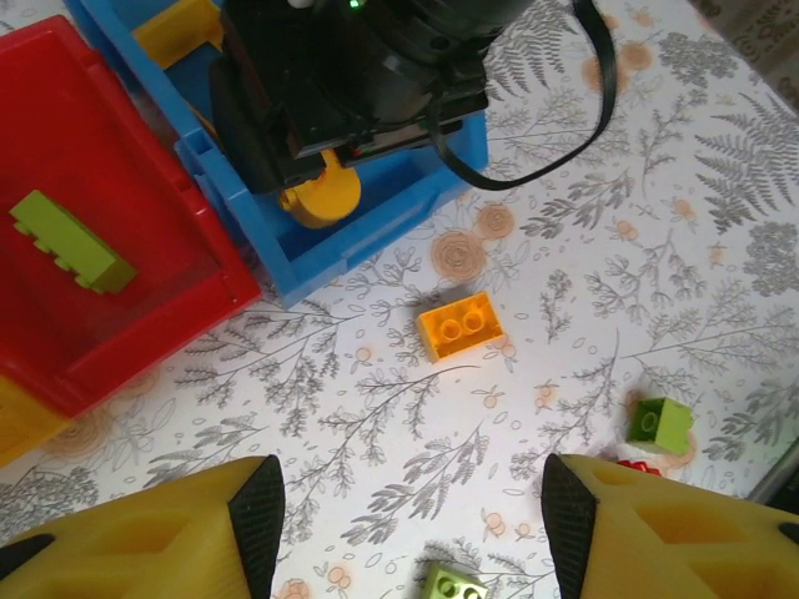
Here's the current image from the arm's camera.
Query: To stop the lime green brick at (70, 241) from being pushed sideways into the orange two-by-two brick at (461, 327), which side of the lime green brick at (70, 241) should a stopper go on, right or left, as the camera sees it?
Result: Right
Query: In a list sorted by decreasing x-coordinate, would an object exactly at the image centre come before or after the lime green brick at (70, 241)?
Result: Before
